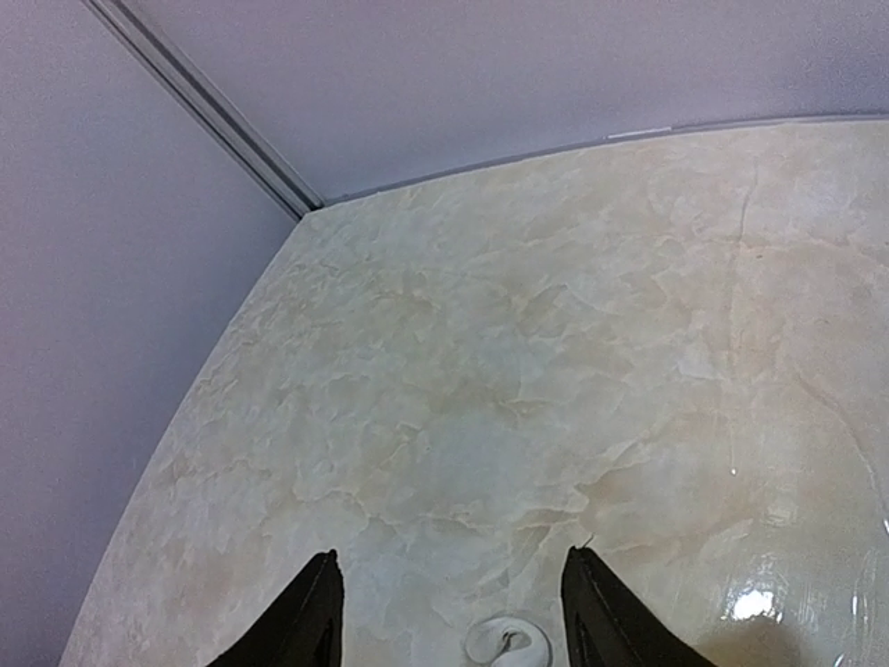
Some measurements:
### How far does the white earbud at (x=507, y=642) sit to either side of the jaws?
Best guess: 0.7 inches to the right.

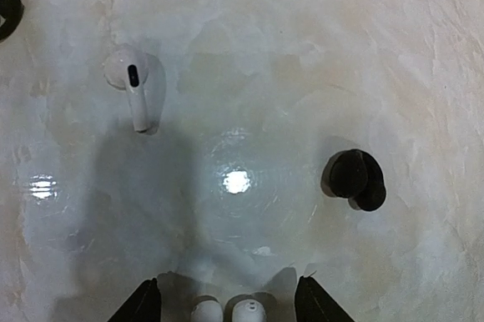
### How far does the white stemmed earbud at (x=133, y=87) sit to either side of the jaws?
Best guess: 1.2 inches to the left.

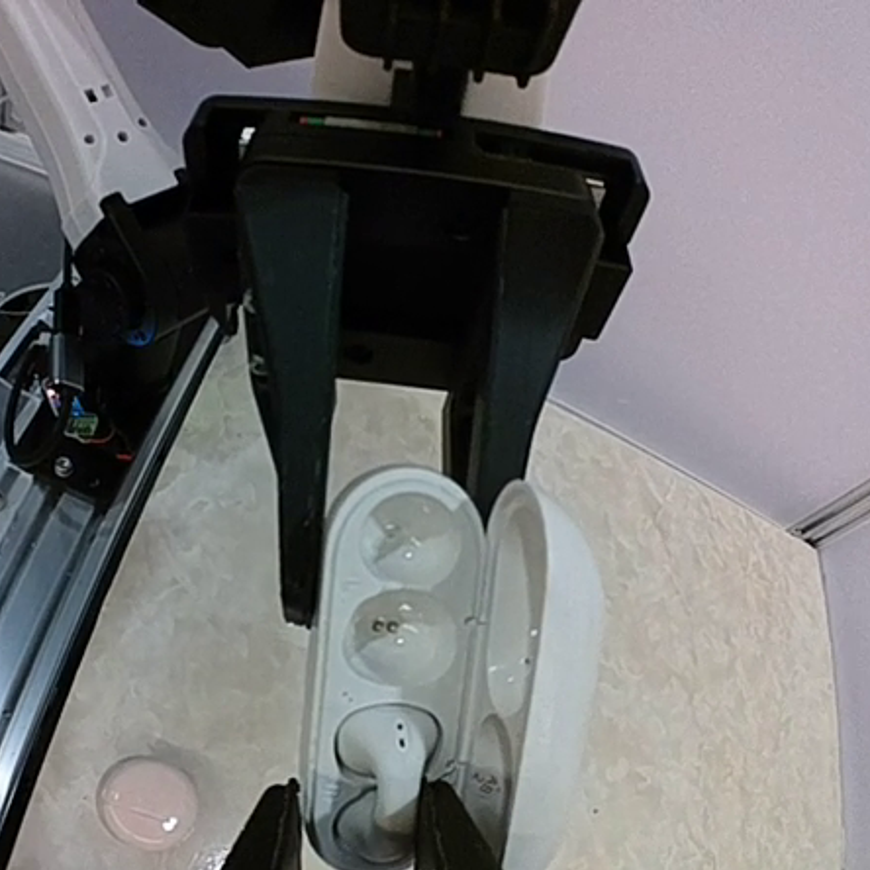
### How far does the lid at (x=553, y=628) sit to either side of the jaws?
Best guess: 0.9 inches to the right.

